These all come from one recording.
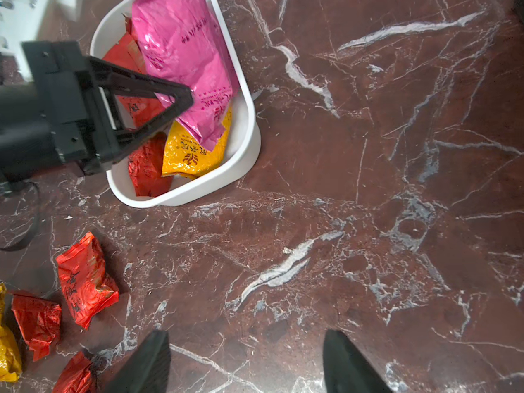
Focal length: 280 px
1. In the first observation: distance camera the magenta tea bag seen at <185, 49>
Approximately 24.6 centimeters.
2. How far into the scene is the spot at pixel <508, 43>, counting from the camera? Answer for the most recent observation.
Approximately 26.1 centimeters.
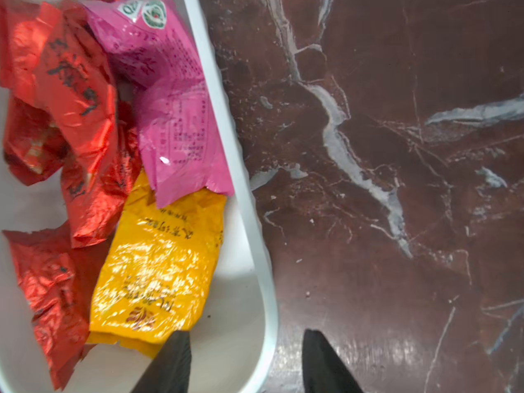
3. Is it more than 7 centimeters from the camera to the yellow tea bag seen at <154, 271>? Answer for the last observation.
Yes.
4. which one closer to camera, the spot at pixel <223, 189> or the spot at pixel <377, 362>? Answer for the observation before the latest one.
The spot at pixel <377, 362>.
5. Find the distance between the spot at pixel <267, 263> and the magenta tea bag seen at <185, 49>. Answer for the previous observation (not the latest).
Approximately 20.5 centimeters.
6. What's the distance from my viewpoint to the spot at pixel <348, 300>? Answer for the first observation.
Approximately 25.8 centimeters.
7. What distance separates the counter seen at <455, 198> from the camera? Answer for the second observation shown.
Approximately 16.7 centimeters.
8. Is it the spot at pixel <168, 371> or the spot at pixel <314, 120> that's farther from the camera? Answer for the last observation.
The spot at pixel <314, 120>.
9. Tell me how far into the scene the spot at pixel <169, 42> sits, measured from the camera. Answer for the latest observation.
Approximately 13.6 centimeters.
